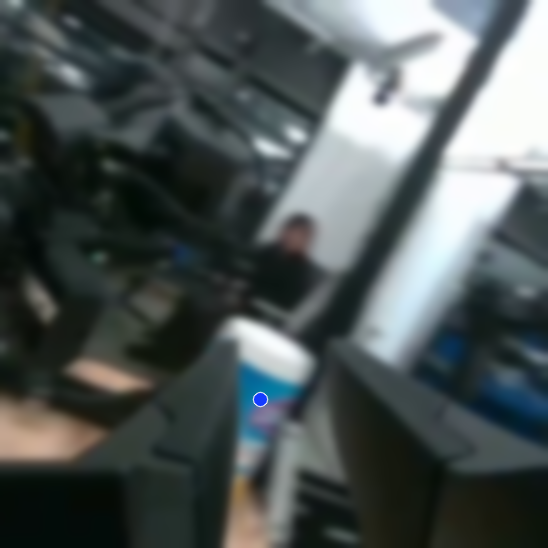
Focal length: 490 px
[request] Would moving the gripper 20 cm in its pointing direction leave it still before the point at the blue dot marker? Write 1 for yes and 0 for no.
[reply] 1
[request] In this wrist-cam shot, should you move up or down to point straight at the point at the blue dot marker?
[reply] down
